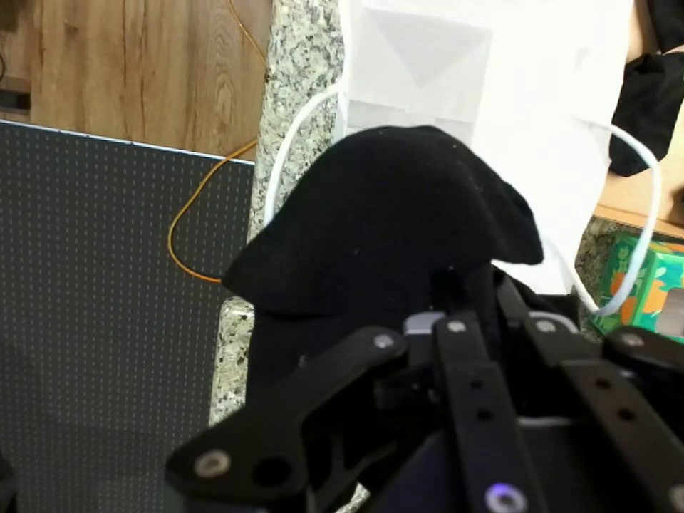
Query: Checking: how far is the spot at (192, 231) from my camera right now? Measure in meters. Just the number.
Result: 1.48
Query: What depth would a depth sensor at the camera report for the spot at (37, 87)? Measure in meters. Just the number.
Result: 1.37
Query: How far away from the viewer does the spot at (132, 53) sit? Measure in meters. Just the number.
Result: 1.34
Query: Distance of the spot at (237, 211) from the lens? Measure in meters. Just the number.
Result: 1.47
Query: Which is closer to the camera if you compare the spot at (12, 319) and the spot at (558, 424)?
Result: spot at (558, 424)
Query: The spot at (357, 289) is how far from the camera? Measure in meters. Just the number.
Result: 0.16
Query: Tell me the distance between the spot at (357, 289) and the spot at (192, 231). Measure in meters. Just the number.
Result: 1.39
